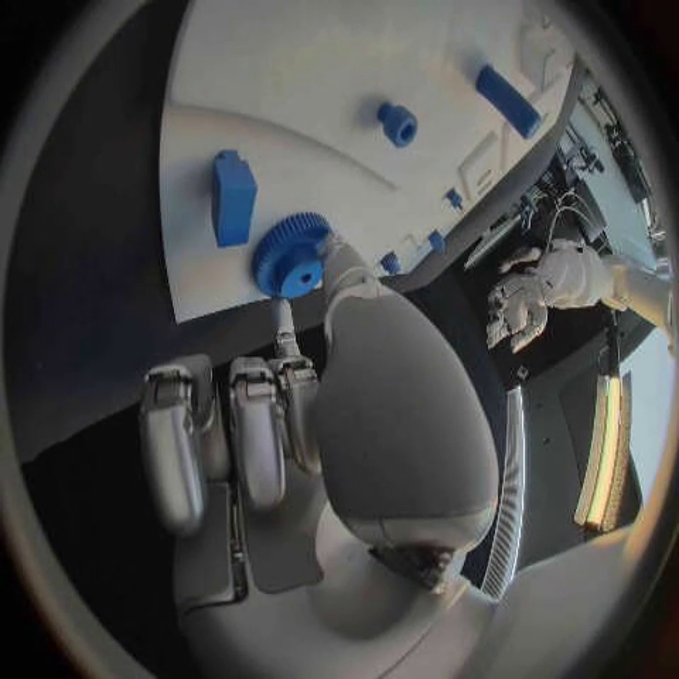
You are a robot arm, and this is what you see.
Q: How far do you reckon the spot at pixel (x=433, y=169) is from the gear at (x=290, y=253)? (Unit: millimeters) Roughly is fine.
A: about 131 mm
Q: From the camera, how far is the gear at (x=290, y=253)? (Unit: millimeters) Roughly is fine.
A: about 112 mm
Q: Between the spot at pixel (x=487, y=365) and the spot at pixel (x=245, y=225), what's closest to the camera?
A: the spot at pixel (x=245, y=225)
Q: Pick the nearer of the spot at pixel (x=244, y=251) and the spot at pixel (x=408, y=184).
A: the spot at pixel (x=244, y=251)
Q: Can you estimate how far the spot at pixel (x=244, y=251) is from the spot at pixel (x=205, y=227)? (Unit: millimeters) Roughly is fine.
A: about 30 mm
